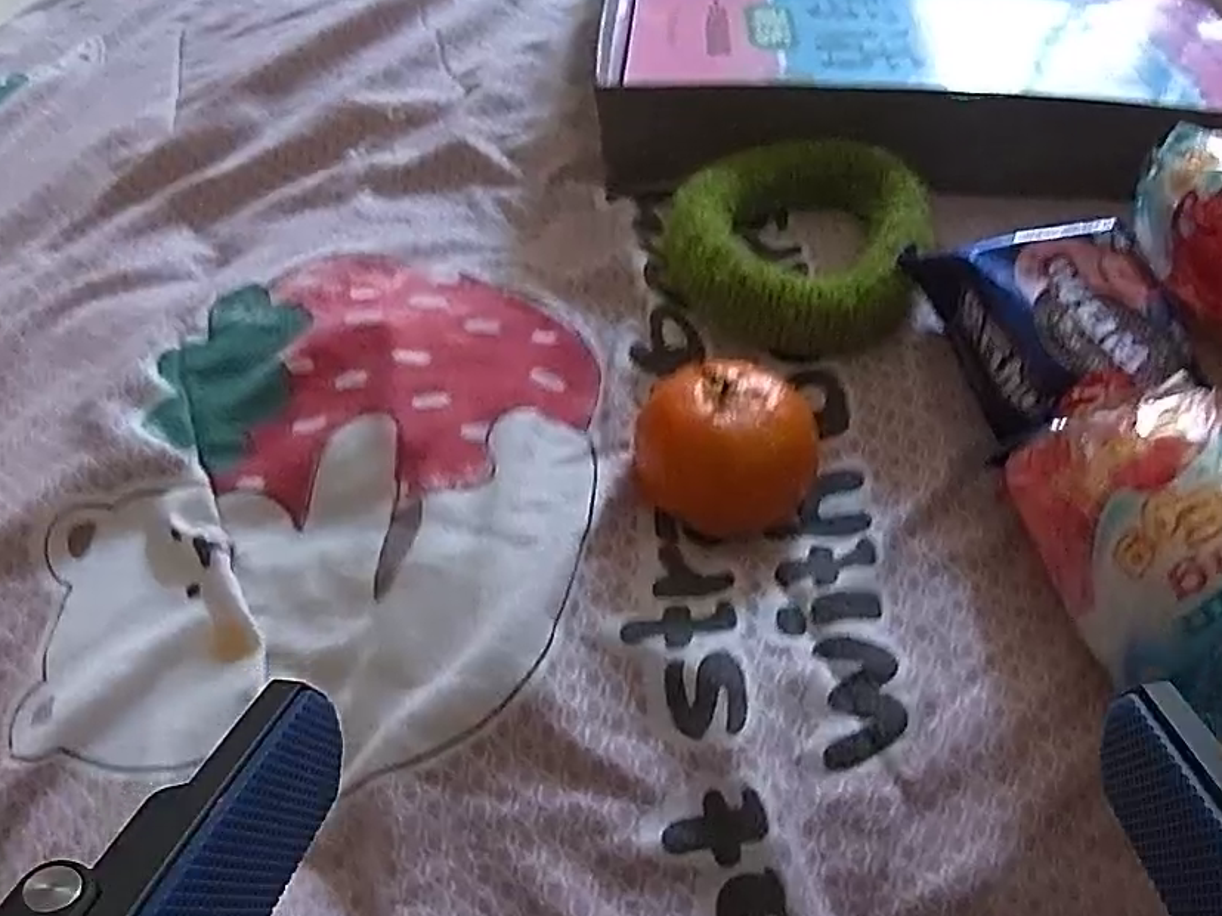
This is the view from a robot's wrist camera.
### Would you mind estimating how wide the tangerine at (723,457) is, in m?
0.038

### In this picture, how far from the camera is the tangerine at (723,457), in m?
0.179

